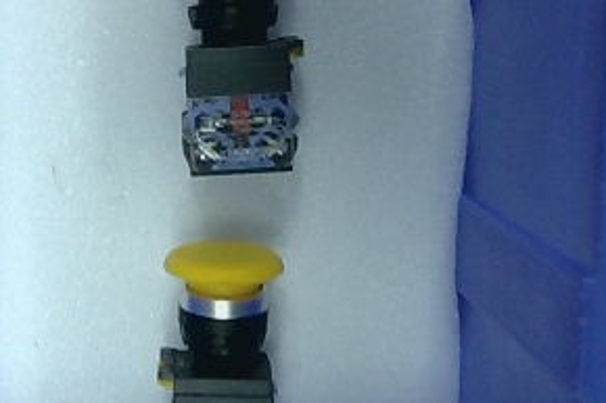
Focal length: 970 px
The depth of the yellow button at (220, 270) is 30.7 cm.
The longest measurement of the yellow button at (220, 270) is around 3.8 cm.
